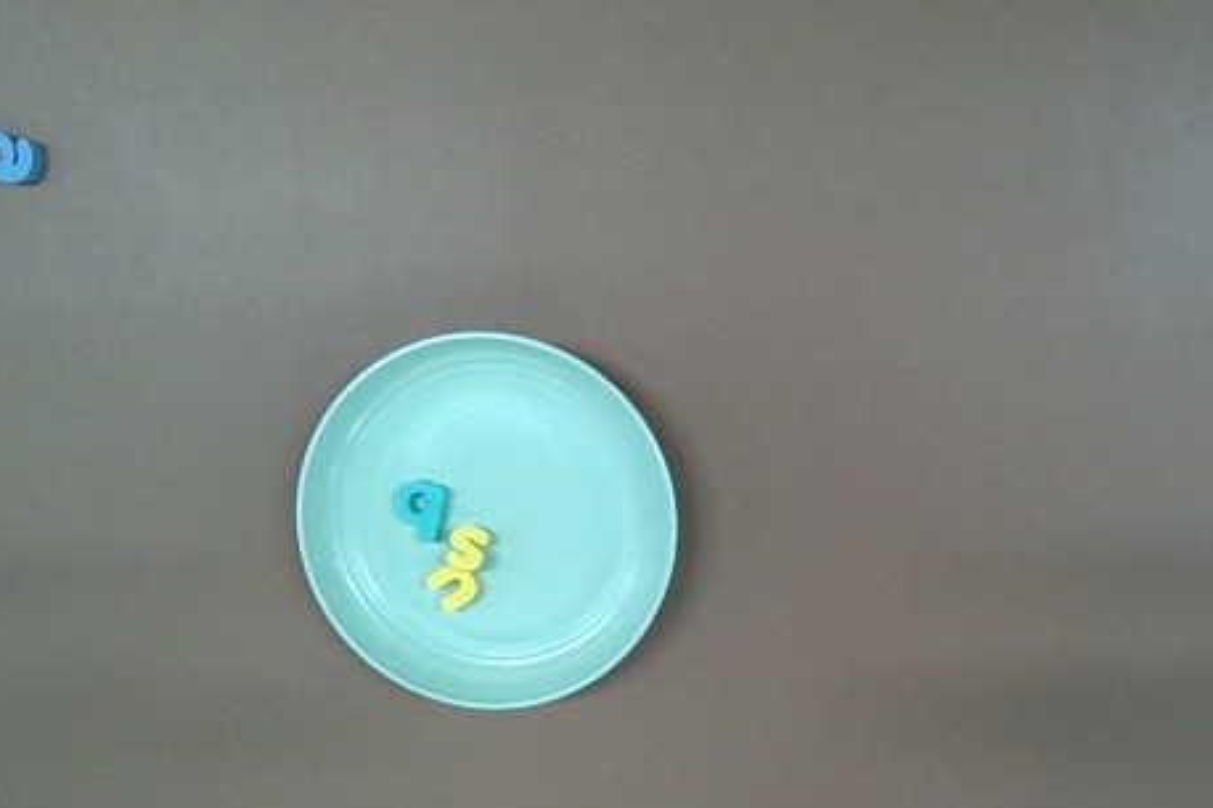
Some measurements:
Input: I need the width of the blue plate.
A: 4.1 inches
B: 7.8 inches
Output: B
